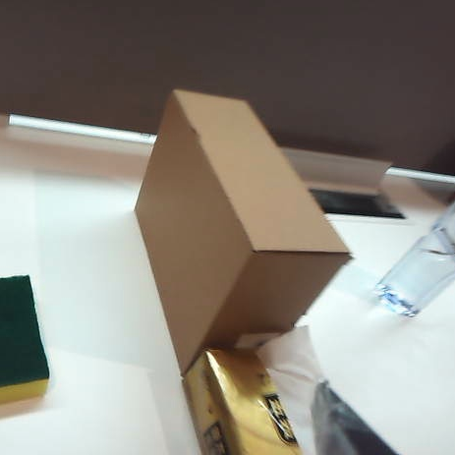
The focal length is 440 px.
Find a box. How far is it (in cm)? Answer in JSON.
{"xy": [236, 220], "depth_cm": 33.7}
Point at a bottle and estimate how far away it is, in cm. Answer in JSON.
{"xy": [435, 257], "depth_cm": 54.6}
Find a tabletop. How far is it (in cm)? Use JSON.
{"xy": [83, 250], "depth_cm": 49.6}
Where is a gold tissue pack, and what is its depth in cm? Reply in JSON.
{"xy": [240, 412], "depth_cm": 34.5}
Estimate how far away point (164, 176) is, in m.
0.48
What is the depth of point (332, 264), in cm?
34.7
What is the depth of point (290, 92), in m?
0.68
